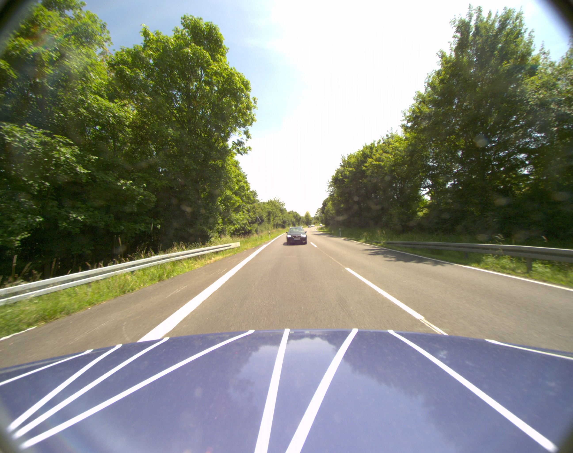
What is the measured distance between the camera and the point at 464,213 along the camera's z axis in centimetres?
1275

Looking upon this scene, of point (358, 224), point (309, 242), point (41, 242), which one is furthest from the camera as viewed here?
point (358, 224)

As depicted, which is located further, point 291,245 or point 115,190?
point 291,245

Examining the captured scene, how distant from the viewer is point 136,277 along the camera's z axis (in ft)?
20.7

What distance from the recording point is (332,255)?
11.4m

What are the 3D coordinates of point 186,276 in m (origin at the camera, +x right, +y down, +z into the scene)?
(-3.97, 1.86, 7.85)

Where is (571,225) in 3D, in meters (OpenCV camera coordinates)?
(10.88, -0.14, 7.72)

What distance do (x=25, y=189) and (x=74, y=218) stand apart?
5.30 feet

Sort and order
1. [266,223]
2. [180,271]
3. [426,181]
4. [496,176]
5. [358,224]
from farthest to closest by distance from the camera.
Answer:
[266,223] > [358,224] > [426,181] > [496,176] > [180,271]

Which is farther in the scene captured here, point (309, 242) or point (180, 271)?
point (309, 242)

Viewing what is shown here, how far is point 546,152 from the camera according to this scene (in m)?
8.72

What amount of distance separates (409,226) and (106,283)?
2092 cm

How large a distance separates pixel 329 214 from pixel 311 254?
4914 centimetres

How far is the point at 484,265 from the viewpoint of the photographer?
692cm

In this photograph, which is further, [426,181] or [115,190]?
[426,181]

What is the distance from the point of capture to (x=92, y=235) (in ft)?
35.9

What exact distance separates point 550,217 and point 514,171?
300 centimetres

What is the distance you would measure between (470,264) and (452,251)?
2.97 feet

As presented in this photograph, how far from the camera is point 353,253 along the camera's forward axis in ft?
38.4

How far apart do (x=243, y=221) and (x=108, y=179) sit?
22090 mm

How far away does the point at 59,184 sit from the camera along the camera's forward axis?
27.0 ft

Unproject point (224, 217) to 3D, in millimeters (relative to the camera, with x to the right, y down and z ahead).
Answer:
(-6400, -1126, 20551)

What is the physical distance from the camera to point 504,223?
986cm
